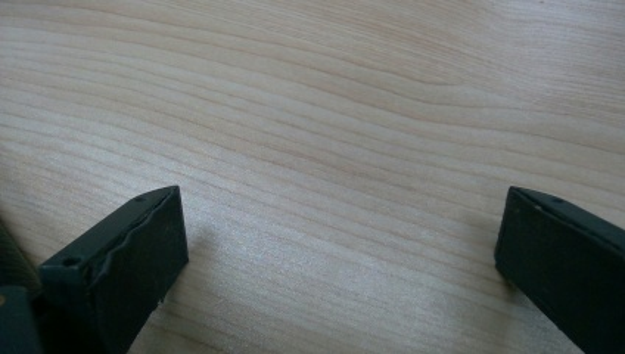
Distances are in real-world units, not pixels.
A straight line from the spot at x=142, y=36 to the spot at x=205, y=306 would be 11.7 cm long.
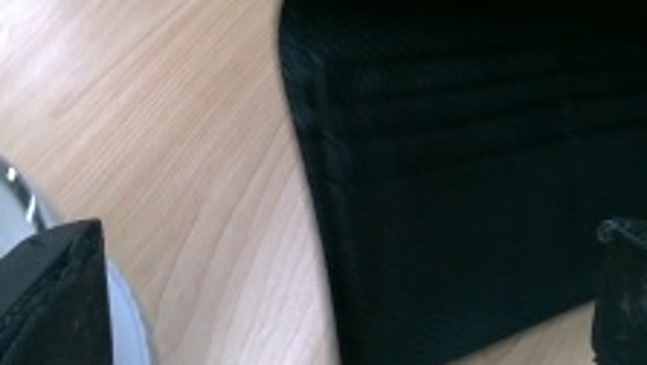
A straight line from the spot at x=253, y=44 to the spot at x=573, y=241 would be 18.9 cm long.
